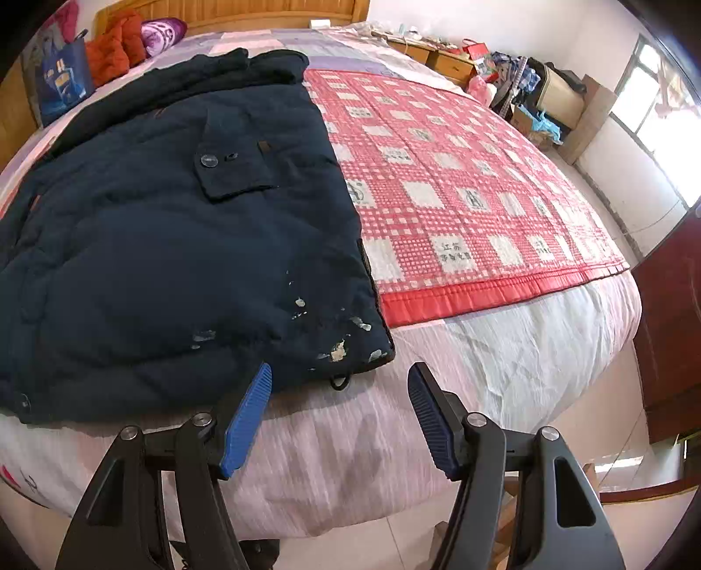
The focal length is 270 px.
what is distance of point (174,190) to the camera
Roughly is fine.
19 cm

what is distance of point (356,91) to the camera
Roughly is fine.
43 cm

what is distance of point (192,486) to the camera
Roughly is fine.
4 cm

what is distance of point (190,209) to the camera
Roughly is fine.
18 cm

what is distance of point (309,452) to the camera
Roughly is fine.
14 cm

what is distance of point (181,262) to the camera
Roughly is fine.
16 cm

